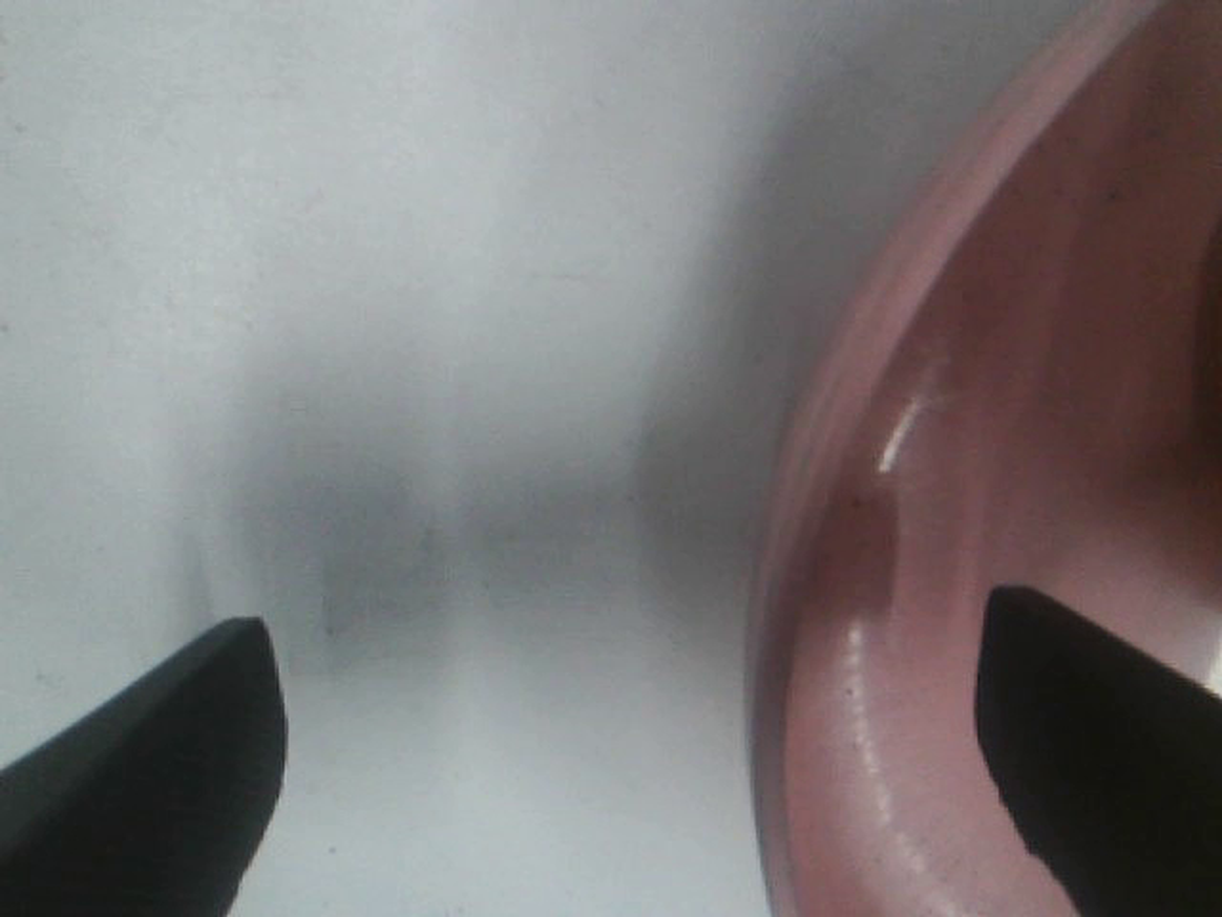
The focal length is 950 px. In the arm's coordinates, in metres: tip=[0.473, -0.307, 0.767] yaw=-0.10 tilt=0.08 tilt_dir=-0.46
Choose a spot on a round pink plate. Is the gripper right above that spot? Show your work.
Round pink plate: pixel (993, 575)
Where the gripper would land: (606, 623)
Error right in the image ≈ 0.054 m
Error up in the image ≈ 0.005 m
Image right, in the arm's axes = (cos(yaw), sin(yaw)) = (cos(-0.10), sin(-0.10)) = (0.995, -0.100)
Image up, in the arm's axes = (-sin(yaw), cos(yaw)) = (0.100, 0.995)
Move = error right × image right + error up × image up = 0.054 × (0.995, -0.100) + 0.005 × (0.100, 0.995) = (0.054, 0.000) m
Goal = tip + move = (0.473, -0.307) + (0.054, 0.000) = (0.527, -0.307) m
Distance to move = √(0.054² + 0.000²) = 0.054 m
Lined up (within 0.02 m)? 0.054 ≥ 0.02, so no
